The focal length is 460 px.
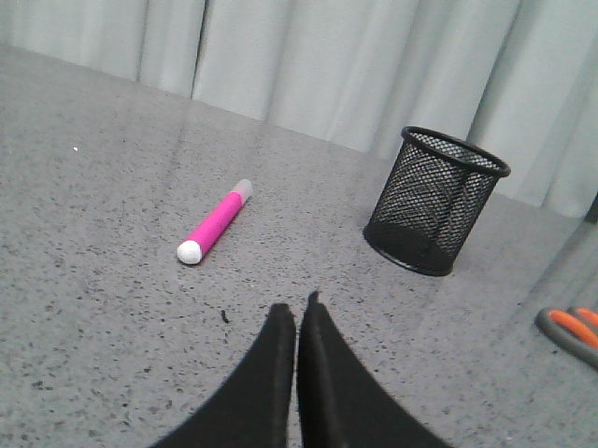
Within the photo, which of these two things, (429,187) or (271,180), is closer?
(429,187)

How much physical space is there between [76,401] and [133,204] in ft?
0.55

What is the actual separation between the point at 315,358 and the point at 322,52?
1.969 ft

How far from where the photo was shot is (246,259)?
0.31m

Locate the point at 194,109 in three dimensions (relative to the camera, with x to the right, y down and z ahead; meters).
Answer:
(-0.134, -0.122, 0.588)

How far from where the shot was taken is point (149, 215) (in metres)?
0.32

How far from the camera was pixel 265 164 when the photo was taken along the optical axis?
489 millimetres

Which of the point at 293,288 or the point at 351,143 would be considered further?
the point at 351,143

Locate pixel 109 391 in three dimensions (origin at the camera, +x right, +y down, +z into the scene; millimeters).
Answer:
(-76, 74, 186)

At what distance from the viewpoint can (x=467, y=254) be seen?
44.2cm

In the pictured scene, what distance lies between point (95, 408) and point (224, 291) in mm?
100

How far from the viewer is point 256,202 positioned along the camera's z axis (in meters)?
0.40

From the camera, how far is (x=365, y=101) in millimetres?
636

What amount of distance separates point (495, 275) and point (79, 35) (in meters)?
0.56

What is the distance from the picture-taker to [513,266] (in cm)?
45.4

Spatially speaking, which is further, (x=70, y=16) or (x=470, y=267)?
(x=70, y=16)

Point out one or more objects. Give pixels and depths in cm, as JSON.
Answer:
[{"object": "pen", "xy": [213, 223], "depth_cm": 31.0}]

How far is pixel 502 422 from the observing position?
0.25 meters
